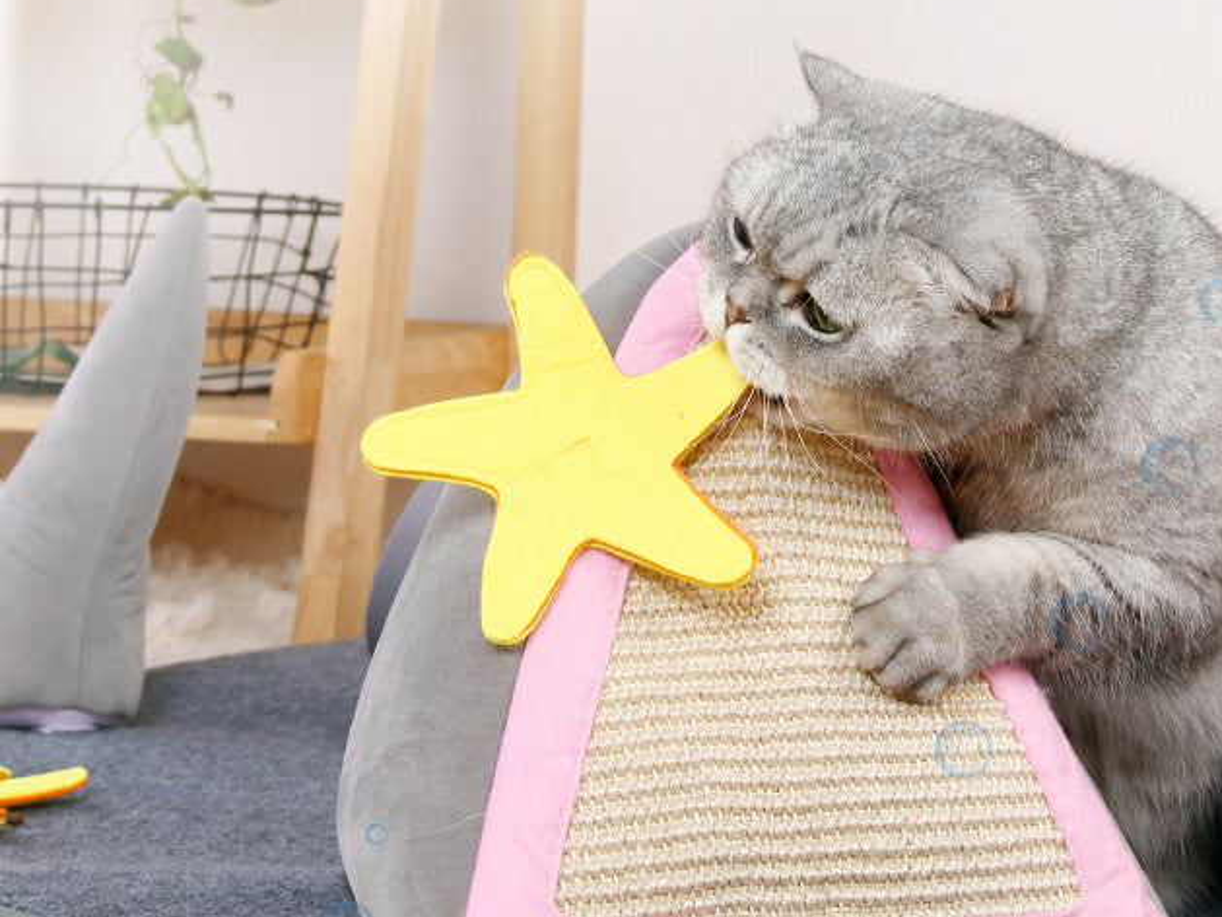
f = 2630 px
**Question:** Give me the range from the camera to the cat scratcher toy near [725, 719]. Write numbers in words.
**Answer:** Ninety-two centimetres.

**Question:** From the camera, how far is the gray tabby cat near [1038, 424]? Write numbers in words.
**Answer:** Ninety-seven centimetres.

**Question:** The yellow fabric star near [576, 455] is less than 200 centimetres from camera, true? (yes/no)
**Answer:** Yes.

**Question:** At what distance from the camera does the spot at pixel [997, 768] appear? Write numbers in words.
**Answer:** Ninety-four centimetres.

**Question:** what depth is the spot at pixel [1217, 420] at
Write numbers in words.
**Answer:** Ninety-eight centimetres.

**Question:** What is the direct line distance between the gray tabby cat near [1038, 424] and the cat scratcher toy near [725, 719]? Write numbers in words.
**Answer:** Sixteen centimetres.

